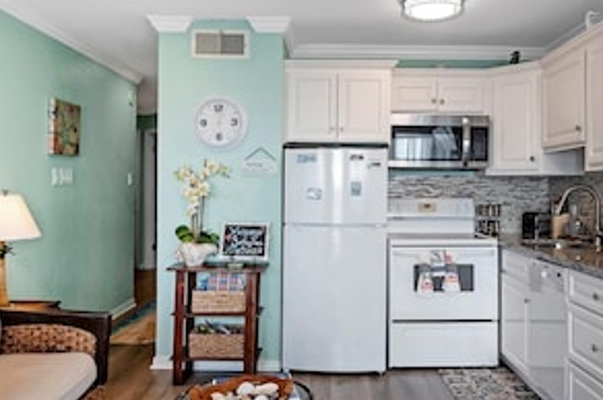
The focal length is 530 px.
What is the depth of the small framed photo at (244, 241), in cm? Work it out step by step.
Endpoints: (219, 242), (269, 242)
Actual size ≈ 34.8 cm
Size in the image = 269 - 219 = 50 px
Distance from the camera = focal length * actual size / size in the image = 530 * 34.8 / 50 = 368.9 cm
